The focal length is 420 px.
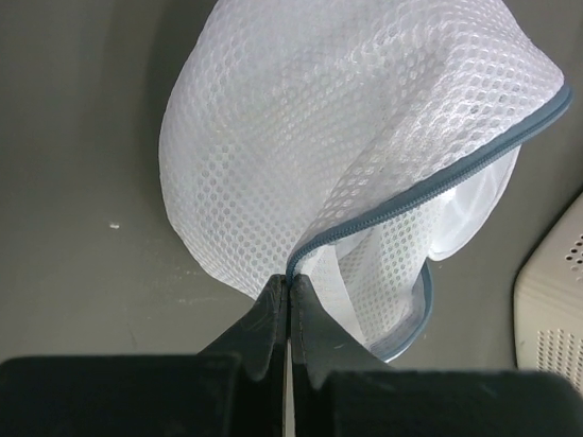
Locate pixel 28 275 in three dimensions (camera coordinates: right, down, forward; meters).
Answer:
(-0.110, 0.024, 0.170)

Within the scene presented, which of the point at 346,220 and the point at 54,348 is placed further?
the point at 54,348

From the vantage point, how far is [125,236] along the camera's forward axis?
0.19 metres

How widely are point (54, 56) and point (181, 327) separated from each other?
5.50 inches

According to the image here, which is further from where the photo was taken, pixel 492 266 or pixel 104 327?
pixel 492 266

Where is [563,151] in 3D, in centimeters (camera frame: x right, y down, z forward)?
(28.5, -7.0, 43.5)

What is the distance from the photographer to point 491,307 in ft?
1.48

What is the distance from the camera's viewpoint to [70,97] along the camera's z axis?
160 millimetres

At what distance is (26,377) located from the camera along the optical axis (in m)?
0.03

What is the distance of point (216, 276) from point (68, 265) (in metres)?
0.07

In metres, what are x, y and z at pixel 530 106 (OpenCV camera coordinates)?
(0.069, -0.032, 0.121)

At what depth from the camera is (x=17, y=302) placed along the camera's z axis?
0.559 feet

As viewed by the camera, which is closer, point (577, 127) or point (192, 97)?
point (192, 97)

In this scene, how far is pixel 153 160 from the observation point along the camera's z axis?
0.613 ft

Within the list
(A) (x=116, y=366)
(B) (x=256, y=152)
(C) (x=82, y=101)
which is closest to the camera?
(A) (x=116, y=366)

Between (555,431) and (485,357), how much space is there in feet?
1.72

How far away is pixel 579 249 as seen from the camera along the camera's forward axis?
0.44 meters

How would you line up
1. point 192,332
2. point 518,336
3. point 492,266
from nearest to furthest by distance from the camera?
1. point 192,332
2. point 492,266
3. point 518,336

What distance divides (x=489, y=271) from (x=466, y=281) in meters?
0.04

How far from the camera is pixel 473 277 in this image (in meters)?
0.40

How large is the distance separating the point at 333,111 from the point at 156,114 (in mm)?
89

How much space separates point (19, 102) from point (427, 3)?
0.473 feet

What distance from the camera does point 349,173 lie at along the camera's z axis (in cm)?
12.4
